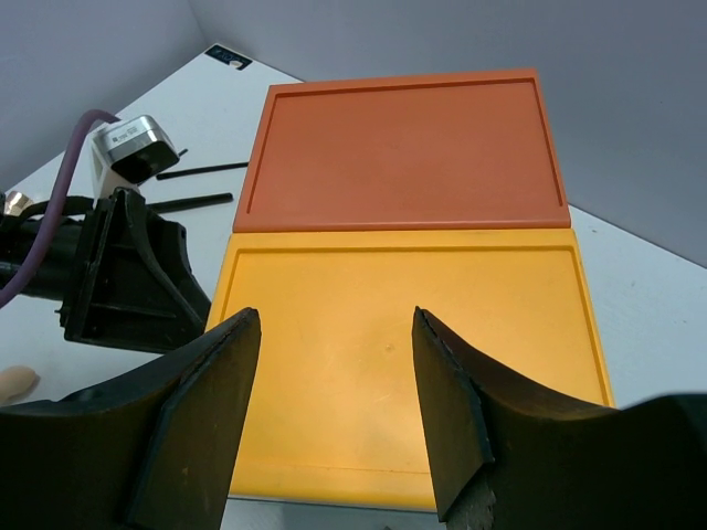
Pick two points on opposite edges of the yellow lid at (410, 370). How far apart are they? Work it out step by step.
Physical size ≈ 16.0 cm
Opposite edges: (408, 231), (412, 508)
Size in pixels = √((412 − 408)² + (508 − 231)²) = 277 px
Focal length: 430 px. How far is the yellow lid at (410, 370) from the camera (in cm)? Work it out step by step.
Distance = focal length × physical size ÷ size in pixels = 430 × 16.0 ÷ 277 = 24.8 cm
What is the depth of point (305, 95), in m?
0.374
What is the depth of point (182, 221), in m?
0.626
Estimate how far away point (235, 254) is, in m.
0.291
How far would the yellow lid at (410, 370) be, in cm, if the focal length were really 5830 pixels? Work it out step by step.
Distance = focal length × physical size ÷ size in pixels = 5830 × 16.0 ÷ 277 = 336.8 cm
